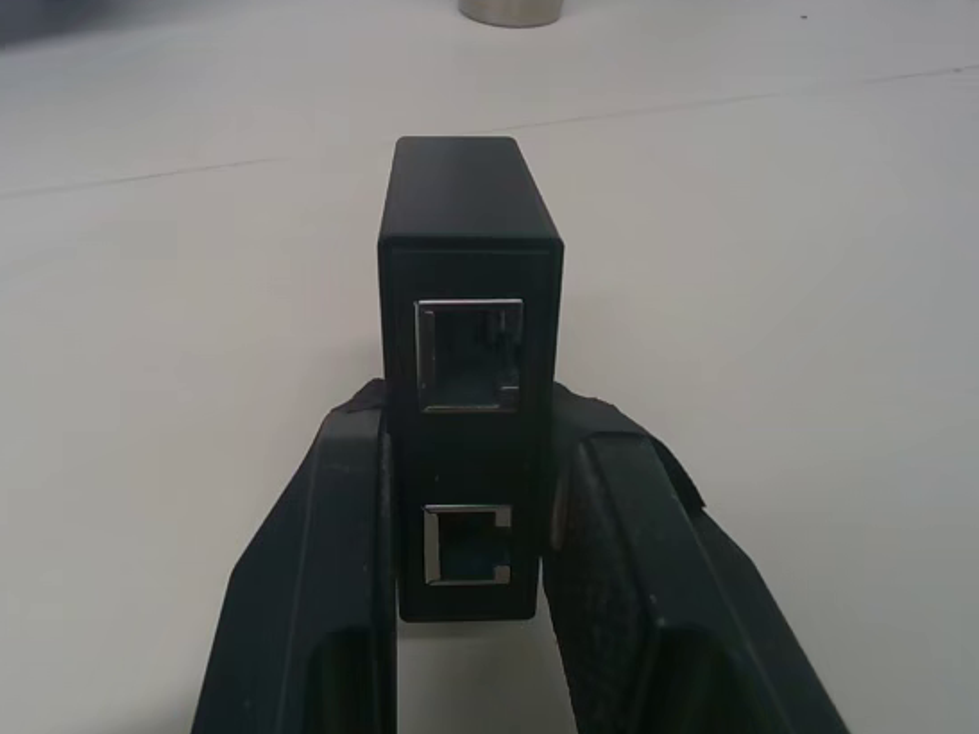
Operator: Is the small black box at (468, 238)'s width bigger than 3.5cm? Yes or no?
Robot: No.
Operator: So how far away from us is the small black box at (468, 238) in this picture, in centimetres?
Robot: 8
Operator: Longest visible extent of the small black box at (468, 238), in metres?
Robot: 0.07
